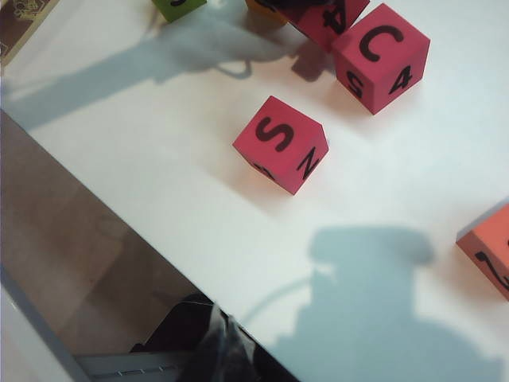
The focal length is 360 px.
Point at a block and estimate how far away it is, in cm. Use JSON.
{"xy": [283, 143], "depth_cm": 27.1}
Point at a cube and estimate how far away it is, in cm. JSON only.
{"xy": [485, 244], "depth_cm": 21.6}
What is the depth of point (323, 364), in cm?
26.7
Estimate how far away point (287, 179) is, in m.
0.276
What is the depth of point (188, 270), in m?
0.319
